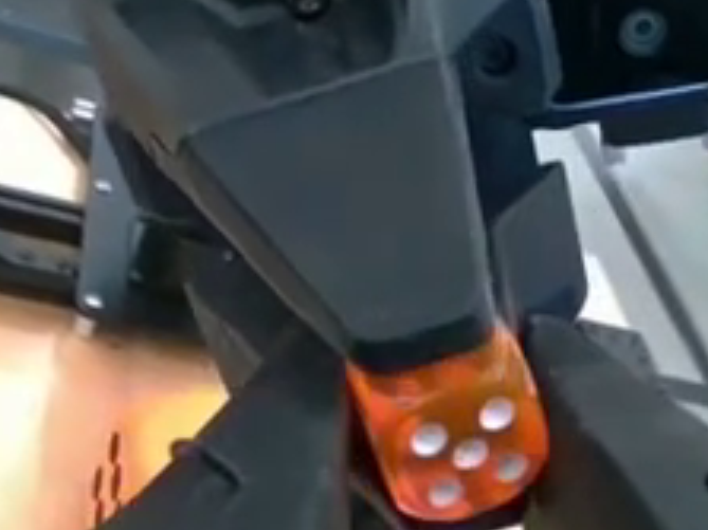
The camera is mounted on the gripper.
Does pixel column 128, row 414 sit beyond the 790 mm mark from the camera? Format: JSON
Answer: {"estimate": false}
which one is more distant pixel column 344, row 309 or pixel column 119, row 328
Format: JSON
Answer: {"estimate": "pixel column 119, row 328"}
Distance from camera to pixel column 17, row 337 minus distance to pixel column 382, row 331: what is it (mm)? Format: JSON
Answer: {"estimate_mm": 510}
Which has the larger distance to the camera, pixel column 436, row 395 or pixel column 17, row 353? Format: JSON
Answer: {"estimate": "pixel column 17, row 353"}
